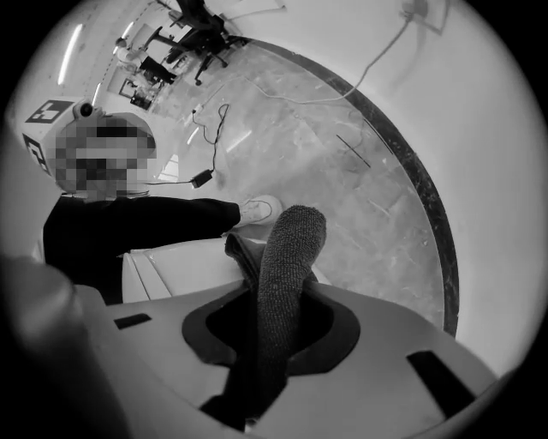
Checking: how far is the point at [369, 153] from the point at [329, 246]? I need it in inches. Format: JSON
{"result_in": 13.4}
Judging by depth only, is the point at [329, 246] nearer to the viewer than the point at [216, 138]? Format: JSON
{"result": true}
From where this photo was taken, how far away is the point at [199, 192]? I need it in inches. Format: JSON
{"result_in": 27.9}
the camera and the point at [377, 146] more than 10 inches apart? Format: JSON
{"result": true}
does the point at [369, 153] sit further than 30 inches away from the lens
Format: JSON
{"result": false}
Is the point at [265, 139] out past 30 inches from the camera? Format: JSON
{"result": false}
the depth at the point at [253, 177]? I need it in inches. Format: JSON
{"result_in": 21.3}
